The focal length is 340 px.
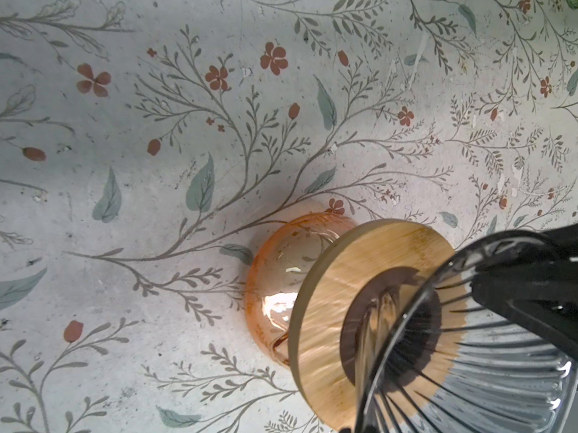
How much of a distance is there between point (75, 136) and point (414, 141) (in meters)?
0.21

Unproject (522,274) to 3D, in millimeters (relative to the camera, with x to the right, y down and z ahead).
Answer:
(83, 19, 109)

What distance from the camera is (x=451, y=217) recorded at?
0.949 feet

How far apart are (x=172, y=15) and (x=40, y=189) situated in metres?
0.10

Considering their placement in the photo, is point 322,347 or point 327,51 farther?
point 327,51

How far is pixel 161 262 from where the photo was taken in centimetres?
21.4

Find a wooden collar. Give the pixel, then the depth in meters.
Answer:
(331, 305), 0.141 meters

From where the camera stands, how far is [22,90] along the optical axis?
18.8 cm

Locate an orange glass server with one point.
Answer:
(271, 285)

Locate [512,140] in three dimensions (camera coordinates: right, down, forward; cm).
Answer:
(21.6, -6.9, 30.5)

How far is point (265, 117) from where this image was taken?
0.23 m

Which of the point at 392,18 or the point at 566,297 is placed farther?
the point at 392,18

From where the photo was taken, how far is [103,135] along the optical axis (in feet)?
0.65

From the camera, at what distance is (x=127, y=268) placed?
209 mm

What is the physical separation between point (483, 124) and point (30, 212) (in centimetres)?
32.0

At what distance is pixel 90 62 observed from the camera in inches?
7.66

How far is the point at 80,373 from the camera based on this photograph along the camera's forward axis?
0.21 metres

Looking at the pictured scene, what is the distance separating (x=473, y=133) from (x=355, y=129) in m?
0.12

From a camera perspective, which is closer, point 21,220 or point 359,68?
point 21,220
